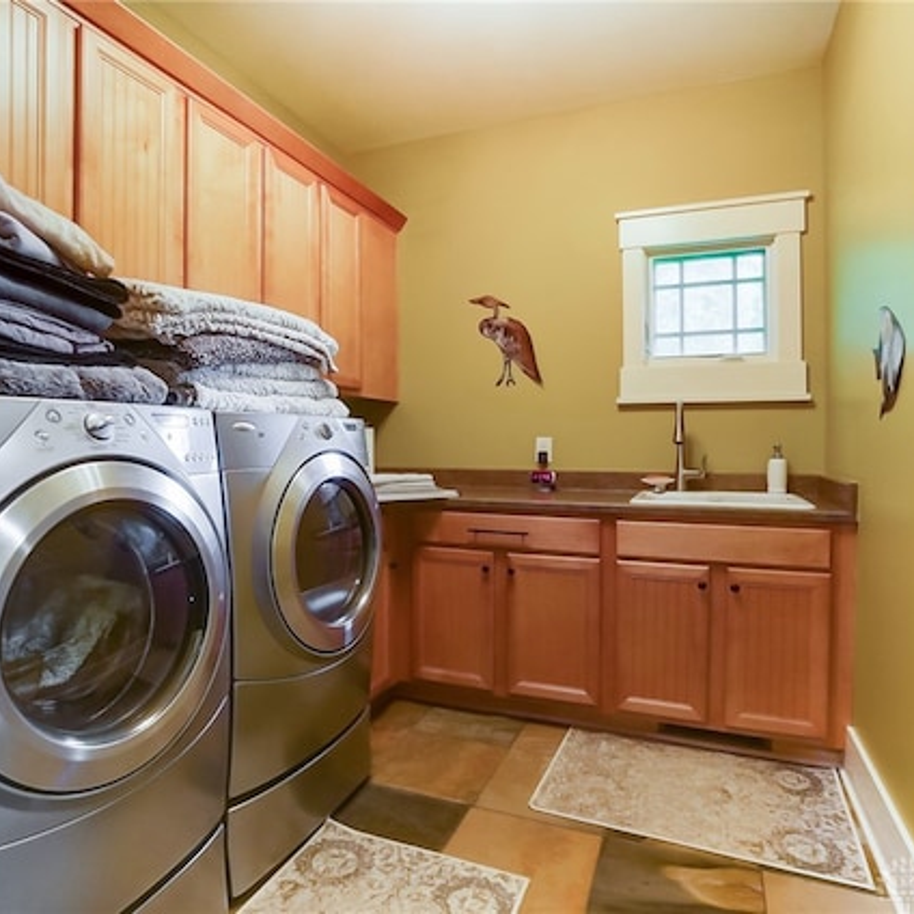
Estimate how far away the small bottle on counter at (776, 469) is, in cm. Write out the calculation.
Endpoints: (777, 444), (777, 495)
Actual size ≈ 19.9 cm
Apparent size = 495 - 444 = 51 px
Focal length ≈ 610 px
Depth = focal length · actual size / apparent size = 610 · 19.9 / 51 = 238.0 cm
